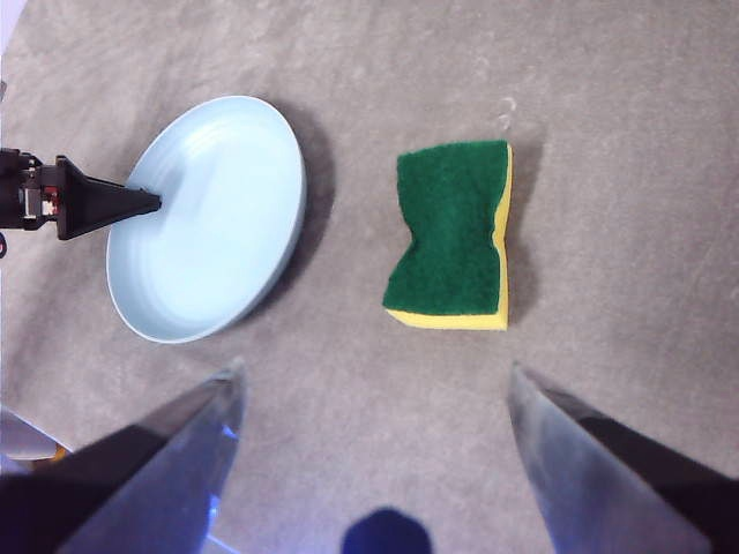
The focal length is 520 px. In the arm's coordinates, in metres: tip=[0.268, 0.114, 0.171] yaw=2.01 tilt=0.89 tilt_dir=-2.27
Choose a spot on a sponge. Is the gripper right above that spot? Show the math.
Sponge: pixel (447, 283)
Going straight down, the gripper lands at: (521, 441)
Offset right in the picture ~ -0.022 m
Offset up in the picture ~ 0.077 m
Picture right, in the arm's axes = (cos(yaw), sin(yaw)) = (cos(2.01), sin(2.01)) = (-0.425, 0.905)
Picture up, in the arm's axes = (-sin(yaw), cos(yaw)) = (-0.905, -0.425)
Move = offset right * picture right + offset up * picture up = -0.022 * (-0.425, 0.905) + 0.077 * (-0.905, -0.425) = (-0.060, -0.053) m
Target = tip + move = (0.268, 0.114) + (-0.060, -0.053) = (0.208, 0.061) m
Length of the move = sqrt((-0.060)**2 + (-0.053)**2) = 0.080 m
Lined up (within 0.02 m)? 0.080 >= 0.02, so no
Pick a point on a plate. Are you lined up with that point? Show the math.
Plate: pixel (191, 264)
Going straight down, the gripper lands at: (521, 441)
Offset right in the picture ~ -0.244 m
Offset up in the picture ~ 0.142 m
Picture right, in the arm's axes = (cos(yaw), sin(yaw)) = (cos(2.01), sin(2.01)) = (-0.425, 0.905)
Picture up, in the arm's axes = (-sin(yaw), cos(yaw)) = (-0.905, -0.425)
Move = offset right * picture right + offset up * picture up = -0.244 * (-0.425, 0.905) + 0.142 * (-0.905, -0.425) = (-0.025, -0.281) m
Target = tip + move = (0.268, 0.114) + (-0.025, -0.281) = (0.243, -0.167) m
Length of the move = sqrt((-0.025)**2 + (-0.281)**2) = 0.282 m
Lined up (within 0.02 m)? 0.282 >= 0.02, so no
